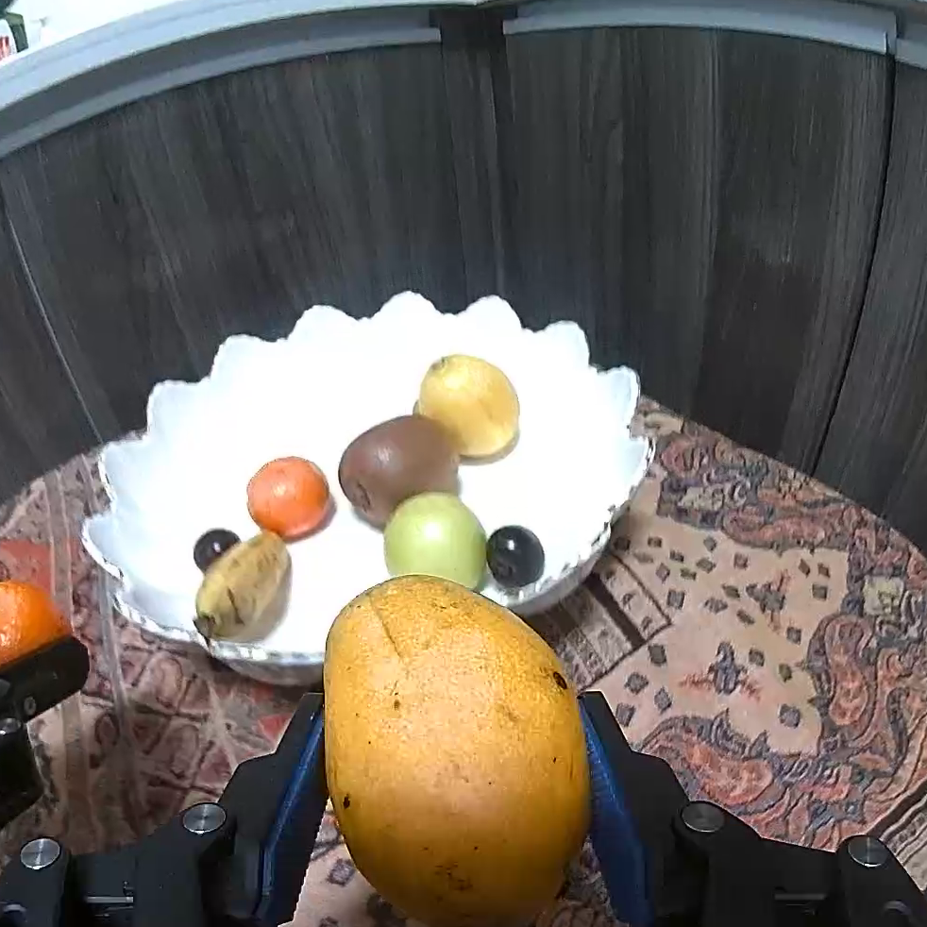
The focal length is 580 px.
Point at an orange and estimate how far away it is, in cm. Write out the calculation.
Location: (288, 493)
Opposite edges: (247, 506), (329, 489)
Span in the image = √((329 − 247)² + (506 − 489)²) = 84 px
True span ≈ 4.4 cm
Depth = focal length × true span / span in the image = 580 × 4.4 / 84 = 30.4 cm
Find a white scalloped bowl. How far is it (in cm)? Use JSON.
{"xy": [298, 395], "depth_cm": 36.7}
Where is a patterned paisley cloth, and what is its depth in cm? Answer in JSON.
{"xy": [765, 637], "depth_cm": 23.8}
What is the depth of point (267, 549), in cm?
26.3
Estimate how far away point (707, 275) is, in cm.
35.7
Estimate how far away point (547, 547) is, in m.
0.272
